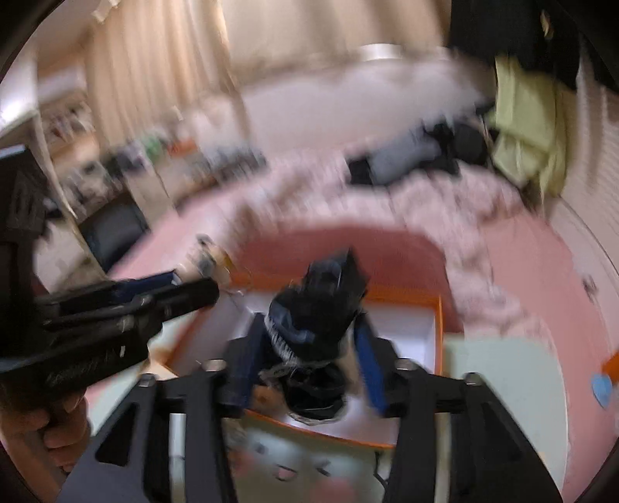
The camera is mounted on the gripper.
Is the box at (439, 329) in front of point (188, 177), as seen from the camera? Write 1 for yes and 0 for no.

1

